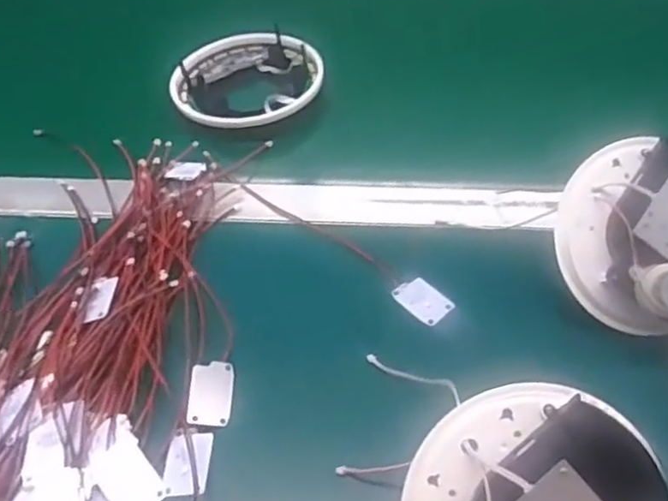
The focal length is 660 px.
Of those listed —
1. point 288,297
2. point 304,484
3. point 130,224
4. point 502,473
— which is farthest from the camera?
point 130,224

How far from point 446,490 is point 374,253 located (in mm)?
199

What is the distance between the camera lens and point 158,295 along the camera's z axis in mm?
467

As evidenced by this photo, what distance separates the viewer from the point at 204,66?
639 millimetres

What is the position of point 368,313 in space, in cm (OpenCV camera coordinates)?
(2.7, 4.3, 44.8)

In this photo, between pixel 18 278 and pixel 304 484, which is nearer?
pixel 304 484

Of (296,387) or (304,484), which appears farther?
(296,387)

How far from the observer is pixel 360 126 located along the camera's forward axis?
163.7cm

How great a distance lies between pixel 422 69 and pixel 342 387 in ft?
3.929

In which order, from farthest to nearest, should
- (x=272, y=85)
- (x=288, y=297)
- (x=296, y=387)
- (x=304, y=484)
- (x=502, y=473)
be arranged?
1. (x=272, y=85)
2. (x=288, y=297)
3. (x=296, y=387)
4. (x=304, y=484)
5. (x=502, y=473)

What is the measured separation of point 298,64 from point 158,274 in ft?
0.858

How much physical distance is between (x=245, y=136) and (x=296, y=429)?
1.253 meters

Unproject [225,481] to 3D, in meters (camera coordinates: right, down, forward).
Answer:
(-0.058, 0.132, 0.395)

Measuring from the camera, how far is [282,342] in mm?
447

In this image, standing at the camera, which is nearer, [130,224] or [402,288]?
[402,288]

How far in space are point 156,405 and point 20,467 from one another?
74 millimetres

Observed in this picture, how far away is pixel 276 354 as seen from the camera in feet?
1.451

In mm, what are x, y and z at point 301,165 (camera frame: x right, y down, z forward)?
(-67, -206, 1627)

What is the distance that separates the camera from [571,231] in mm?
402

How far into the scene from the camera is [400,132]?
157.5 cm

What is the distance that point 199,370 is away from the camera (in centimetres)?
42.3

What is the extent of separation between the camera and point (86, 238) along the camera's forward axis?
0.523 metres

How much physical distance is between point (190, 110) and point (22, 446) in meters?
0.314
